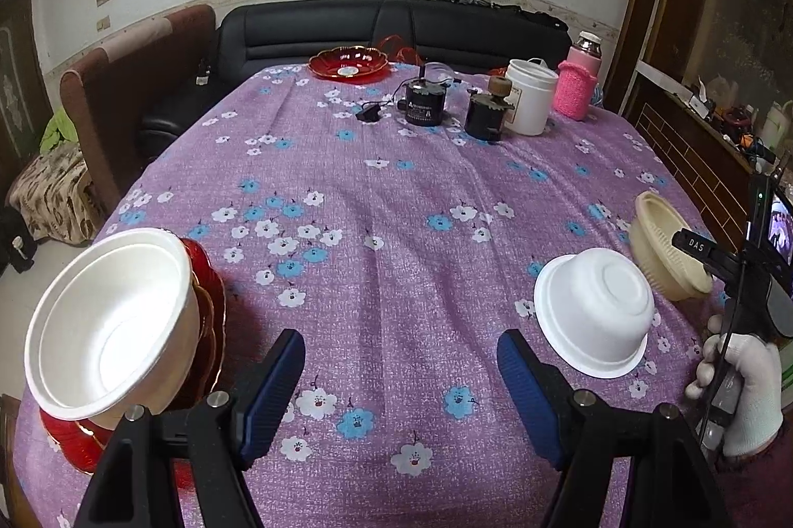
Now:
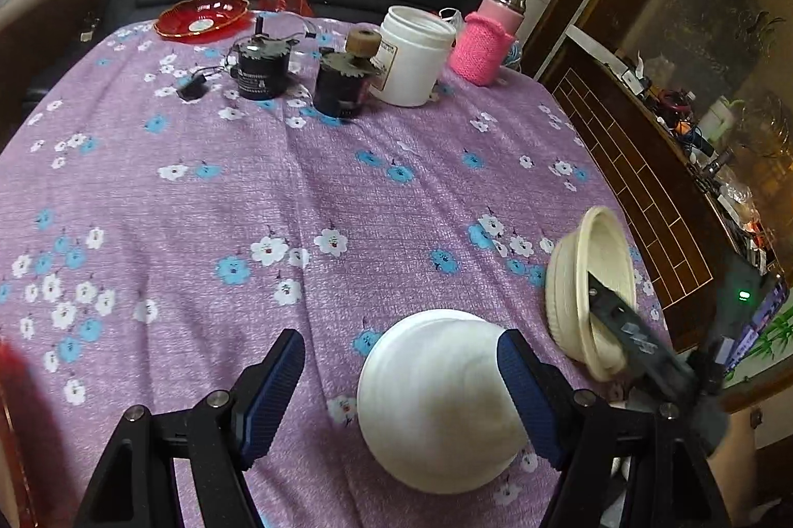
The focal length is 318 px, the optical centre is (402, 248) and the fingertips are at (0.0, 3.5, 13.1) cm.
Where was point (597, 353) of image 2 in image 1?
[685, 278]
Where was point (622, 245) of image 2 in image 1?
[677, 219]
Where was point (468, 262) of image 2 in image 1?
[591, 230]
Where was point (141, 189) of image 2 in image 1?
[352, 171]
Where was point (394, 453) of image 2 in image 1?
[563, 336]
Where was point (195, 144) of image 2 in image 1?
[387, 149]
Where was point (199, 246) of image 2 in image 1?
[410, 208]
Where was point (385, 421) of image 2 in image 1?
[553, 318]
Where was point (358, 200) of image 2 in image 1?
[514, 189]
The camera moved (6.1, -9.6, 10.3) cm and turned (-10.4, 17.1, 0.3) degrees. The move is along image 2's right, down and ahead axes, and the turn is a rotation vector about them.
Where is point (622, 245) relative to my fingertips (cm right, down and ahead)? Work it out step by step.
In image 1: (677, 219)
Lens distortion: too large to triangulate
Depth by eye ≈ 25.2 cm
Right of the camera ≈ 21.1 cm
Down from the camera ≈ -0.2 cm
Offset = (right, down, depth) - fingertips = (21.1, -0.2, 25.2) - (0.0, 3.5, 13.1) = (21.1, -3.7, 12.1) cm
If I closed now, would that point be between the fingertips? no
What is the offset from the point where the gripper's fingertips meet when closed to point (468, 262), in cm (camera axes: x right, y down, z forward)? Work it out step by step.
In image 1: (591, 230)
Lens distortion: noticeable, but triangulation still works here
With the camera's turn undone = (591, 230) rotated by (10.4, -17.1, -0.3) degrees = (482, 175)
Parallax in y = 175 - 262 = -87 px
Pixels from centre = 175 - 248 = -73 px
Depth = (focal length · move down - pixels from centre · move ahead) / parallax = (318 · (-9.6) - (-73) · 10.3) / (-87) = (-3052.8 - (-751.9)) / (-87) = -2300.9 / (-87) = 26.4 cm
Right of the camera = (x - centre x) · depth / focal length = (468 - 402) · 26.4 / 318 = 5.5 cm
Down from the camera = (y - centre y) · depth / focal length = (262 - 248) · 26.4 / 318 = 1.2 cm
Offset = (right, down, depth) - fingertips = (5.5, 1.2, 26.4) - (0.0, 3.5, 13.1) = (5.5, -2.3, 13.3) cm
If I closed now, would that point be between the fingertips? no
